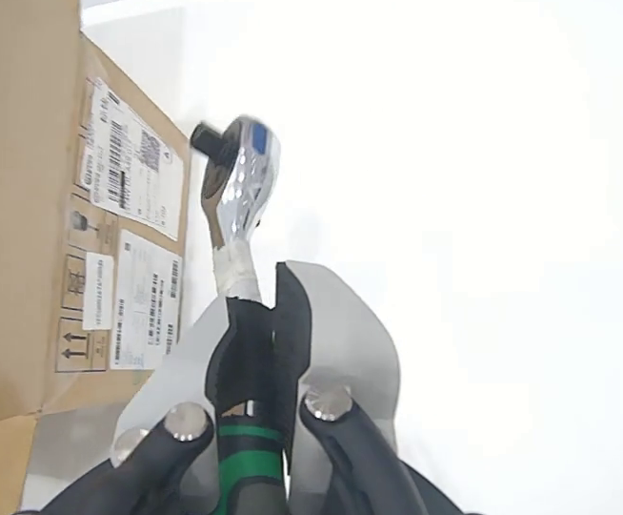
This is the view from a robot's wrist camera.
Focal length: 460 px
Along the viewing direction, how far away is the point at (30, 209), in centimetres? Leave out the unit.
22.3
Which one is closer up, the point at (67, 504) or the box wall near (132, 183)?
point at (67, 504)
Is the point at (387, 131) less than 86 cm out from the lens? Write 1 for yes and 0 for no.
1
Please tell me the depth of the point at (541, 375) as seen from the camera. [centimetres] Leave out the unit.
33.8
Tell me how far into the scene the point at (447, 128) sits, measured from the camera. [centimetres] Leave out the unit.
38.3
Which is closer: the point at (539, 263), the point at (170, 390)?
point at (170, 390)
